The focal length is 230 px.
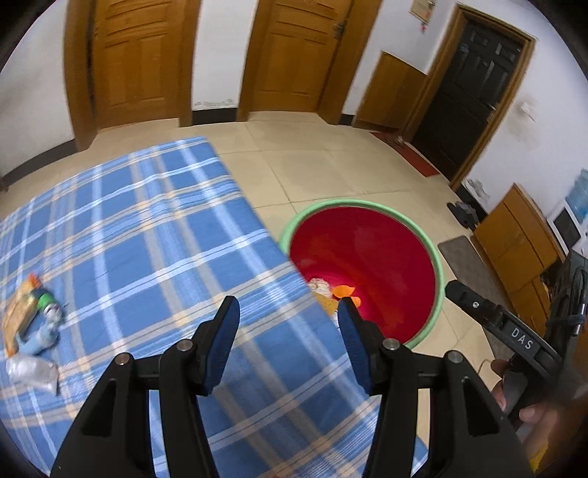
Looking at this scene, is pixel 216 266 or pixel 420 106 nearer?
pixel 216 266

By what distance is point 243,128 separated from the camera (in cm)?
148.8

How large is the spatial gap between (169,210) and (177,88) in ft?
5.573

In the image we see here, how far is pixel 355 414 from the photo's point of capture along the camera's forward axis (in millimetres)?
141

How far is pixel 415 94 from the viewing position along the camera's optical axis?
70.90 inches

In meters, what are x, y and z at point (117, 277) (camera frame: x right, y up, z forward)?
(-0.168, -0.033, 0.169)

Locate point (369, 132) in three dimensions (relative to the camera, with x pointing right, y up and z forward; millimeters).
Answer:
(805, 1143, 2042)

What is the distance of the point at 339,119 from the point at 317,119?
224 millimetres

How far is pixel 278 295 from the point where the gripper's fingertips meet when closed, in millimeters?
70

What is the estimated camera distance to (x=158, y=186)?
0.248 meters

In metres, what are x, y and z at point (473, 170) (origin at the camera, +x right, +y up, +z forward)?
(1.728, 0.690, 1.547)

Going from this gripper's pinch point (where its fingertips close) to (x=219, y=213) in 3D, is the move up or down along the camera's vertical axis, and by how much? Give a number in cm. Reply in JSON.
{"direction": "up", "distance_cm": 6.8}

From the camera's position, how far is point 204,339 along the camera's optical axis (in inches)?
3.09

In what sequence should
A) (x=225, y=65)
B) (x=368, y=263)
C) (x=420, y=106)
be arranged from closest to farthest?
(x=368, y=263) → (x=225, y=65) → (x=420, y=106)

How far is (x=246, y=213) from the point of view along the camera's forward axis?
0.818 feet

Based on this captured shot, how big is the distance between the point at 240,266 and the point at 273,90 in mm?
1972

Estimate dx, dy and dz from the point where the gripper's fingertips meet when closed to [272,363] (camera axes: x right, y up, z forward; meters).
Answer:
(-0.015, -0.061, 0.030)

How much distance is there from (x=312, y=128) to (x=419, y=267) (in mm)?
1731

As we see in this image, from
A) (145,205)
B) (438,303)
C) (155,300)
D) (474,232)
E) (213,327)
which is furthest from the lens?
(474,232)

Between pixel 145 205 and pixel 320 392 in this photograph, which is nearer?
pixel 320 392

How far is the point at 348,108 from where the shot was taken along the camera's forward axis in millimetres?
1829

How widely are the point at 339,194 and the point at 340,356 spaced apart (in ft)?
3.792

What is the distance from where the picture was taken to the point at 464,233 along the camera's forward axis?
137.0 centimetres

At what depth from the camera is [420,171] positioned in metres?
1.809

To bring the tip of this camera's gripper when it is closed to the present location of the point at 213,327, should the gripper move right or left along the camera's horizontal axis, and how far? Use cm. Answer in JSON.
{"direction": "left", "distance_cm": 3.2}

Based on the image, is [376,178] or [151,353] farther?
[376,178]

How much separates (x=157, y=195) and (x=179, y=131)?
1462mm
